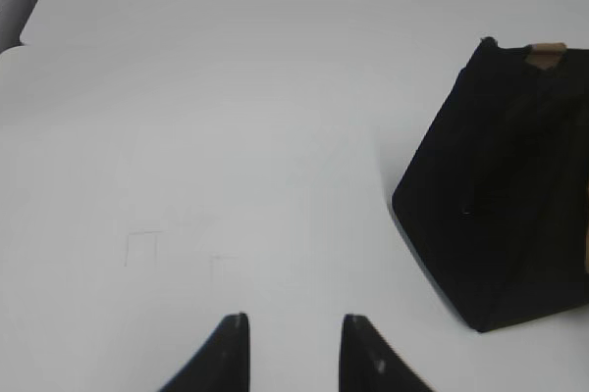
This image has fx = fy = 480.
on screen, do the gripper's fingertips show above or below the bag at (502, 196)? below
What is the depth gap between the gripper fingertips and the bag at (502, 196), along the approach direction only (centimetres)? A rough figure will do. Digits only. 19
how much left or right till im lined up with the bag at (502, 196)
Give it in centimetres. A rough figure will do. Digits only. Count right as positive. 13
